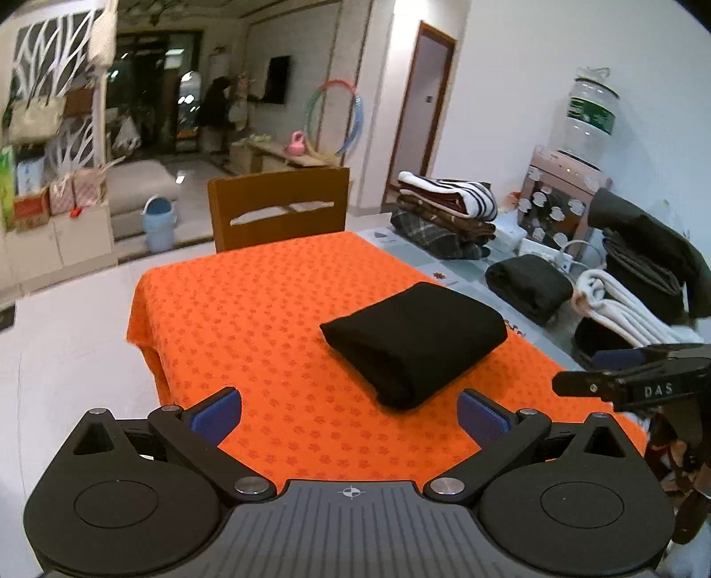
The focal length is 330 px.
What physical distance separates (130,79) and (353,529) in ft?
17.48

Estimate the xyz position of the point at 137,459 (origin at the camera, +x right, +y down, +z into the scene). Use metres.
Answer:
(-0.050, 0.034, 0.061)

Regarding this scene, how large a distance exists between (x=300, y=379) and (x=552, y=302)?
0.53m

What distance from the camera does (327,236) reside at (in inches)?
29.86

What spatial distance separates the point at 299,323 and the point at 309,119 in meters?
3.50

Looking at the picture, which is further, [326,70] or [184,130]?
[184,130]

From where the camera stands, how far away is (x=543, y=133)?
3.305ft

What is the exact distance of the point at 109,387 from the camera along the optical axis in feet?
3.65

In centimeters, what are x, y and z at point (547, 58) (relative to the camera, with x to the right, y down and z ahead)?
(77.0, -99.2, 84.7)

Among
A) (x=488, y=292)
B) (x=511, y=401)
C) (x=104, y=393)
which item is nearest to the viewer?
(x=511, y=401)

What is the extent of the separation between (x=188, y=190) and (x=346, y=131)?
178.5 cm

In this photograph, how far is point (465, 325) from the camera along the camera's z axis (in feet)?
1.44

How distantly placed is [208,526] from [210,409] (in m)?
0.06

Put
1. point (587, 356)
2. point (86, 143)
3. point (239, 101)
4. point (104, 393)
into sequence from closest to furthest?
point (587, 356)
point (104, 393)
point (86, 143)
point (239, 101)

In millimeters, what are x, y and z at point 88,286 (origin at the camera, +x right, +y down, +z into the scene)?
(-1626, -153, 1601)

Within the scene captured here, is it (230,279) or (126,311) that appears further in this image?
(126,311)

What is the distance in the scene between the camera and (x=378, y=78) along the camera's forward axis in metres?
2.44

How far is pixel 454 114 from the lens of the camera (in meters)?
1.29

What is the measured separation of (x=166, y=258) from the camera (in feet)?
6.70

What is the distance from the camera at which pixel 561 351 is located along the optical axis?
1.831 feet

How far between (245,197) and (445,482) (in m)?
0.78

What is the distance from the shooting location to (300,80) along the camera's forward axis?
3142 millimetres

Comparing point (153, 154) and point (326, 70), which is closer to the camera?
point (326, 70)
